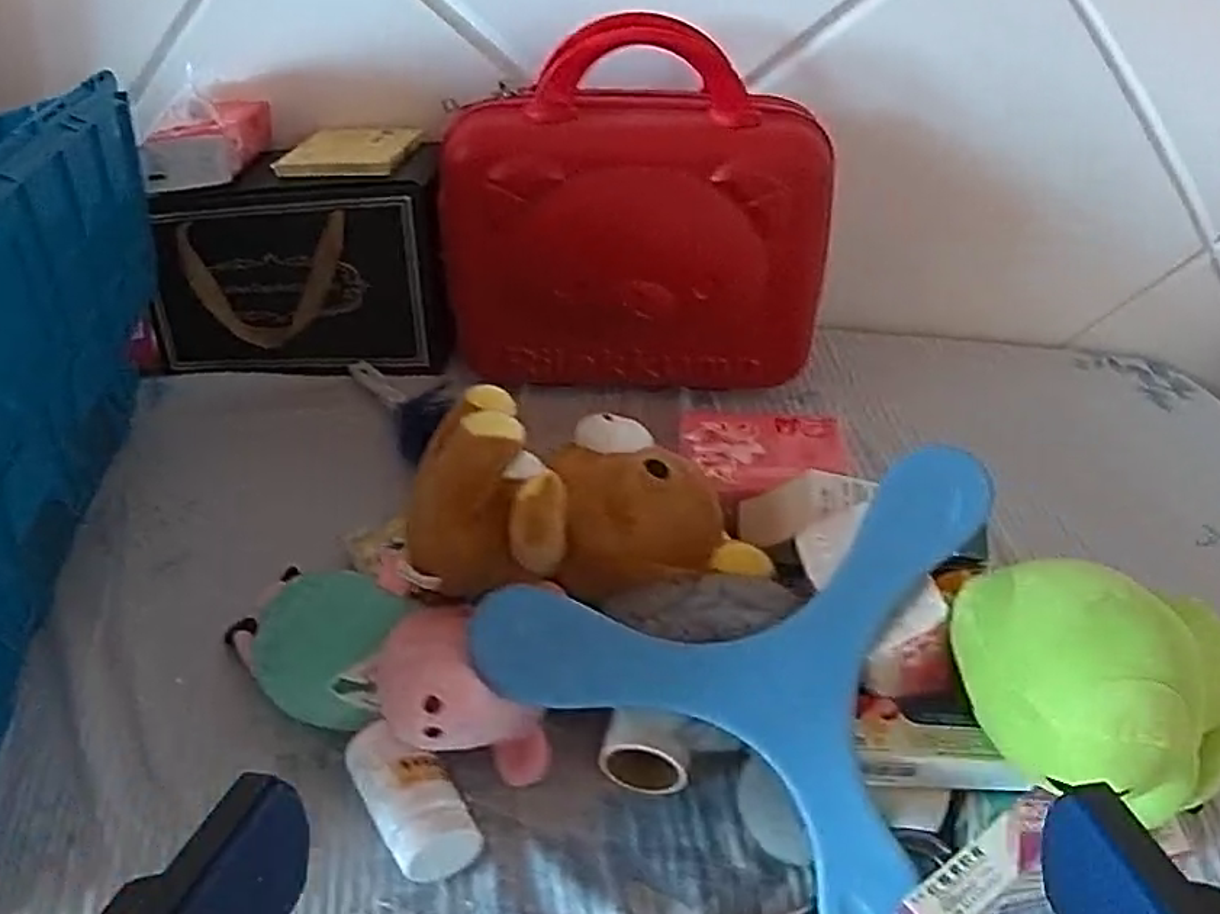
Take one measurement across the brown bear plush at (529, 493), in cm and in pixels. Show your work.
Actual size ≈ 16.0 cm
Edge pixels: (412, 490), (716, 500)
Apparent size = √((716 - 412)² + (500 - 490)²) = 304 px
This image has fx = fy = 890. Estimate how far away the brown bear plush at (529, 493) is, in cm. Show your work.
Depth = focal length × actual size / apparent size = 890 × 16.0 / 304 = 46.8 cm
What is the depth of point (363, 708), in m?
0.441
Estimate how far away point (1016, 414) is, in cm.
75.5
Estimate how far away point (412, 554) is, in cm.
45.2
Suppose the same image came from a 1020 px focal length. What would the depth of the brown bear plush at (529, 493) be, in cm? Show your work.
Depth = focal length × actual size / apparent size = 1020 × 16.0 / 304 = 53.7 cm
